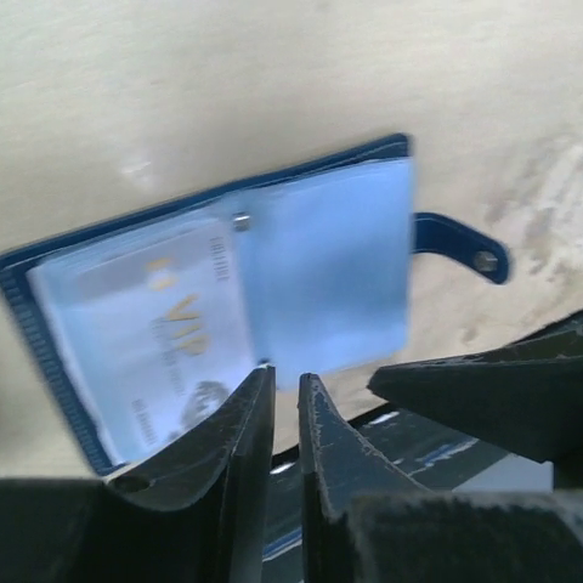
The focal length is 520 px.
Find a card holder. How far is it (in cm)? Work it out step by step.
Location: (250, 273)
Edges: (41, 369), (412, 213)
Size in the image = √((412 − 41)² + (369 − 213)²) = 402 px
Real size ≈ 15.2 cm
Distance from the camera = focal length × real size ÷ size in the image = 520 × 15.2 ÷ 402 = 19.7 cm
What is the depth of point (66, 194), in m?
0.156
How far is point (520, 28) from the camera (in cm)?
22.5
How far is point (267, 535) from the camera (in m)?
0.293
